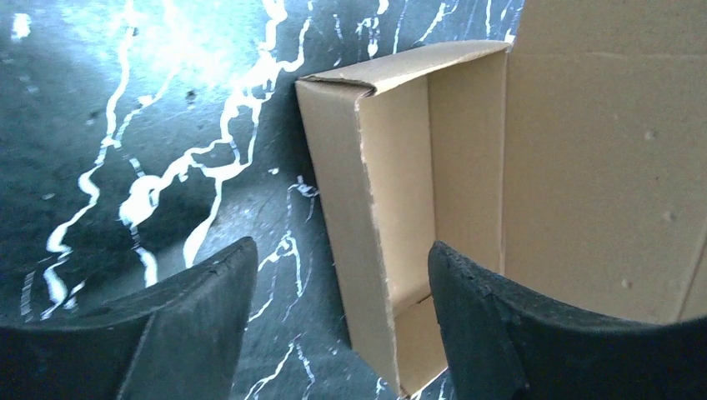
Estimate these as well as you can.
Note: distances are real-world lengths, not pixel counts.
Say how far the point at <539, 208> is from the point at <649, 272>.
5.2 centimetres
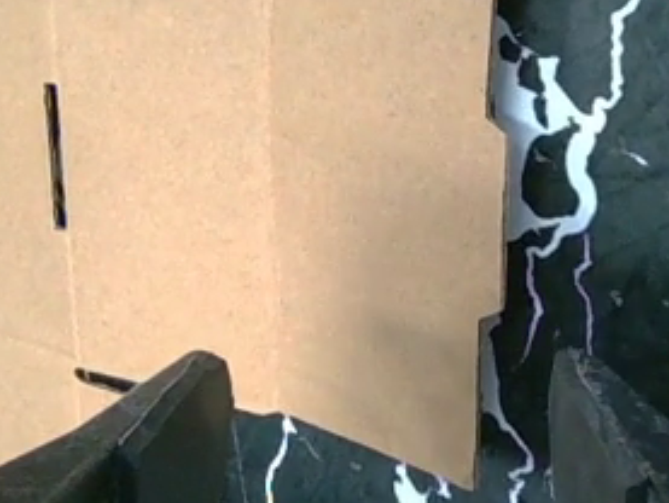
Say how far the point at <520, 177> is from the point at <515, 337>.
2.6 centimetres
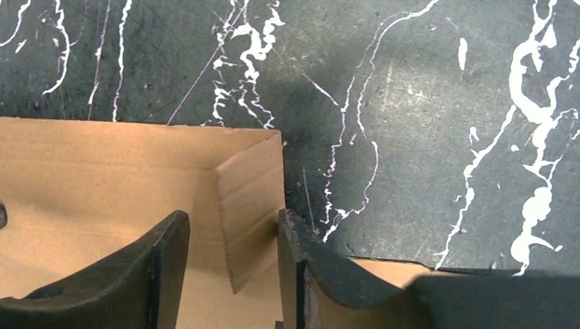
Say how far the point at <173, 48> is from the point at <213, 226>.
7.1 centimetres
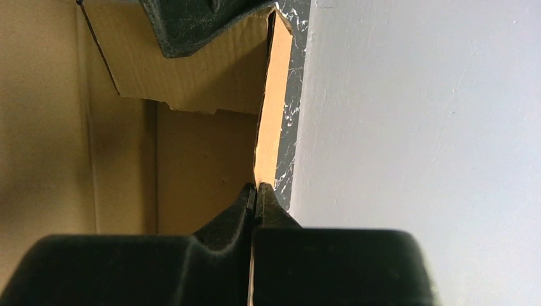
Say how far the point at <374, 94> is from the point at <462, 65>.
15.6 centimetres
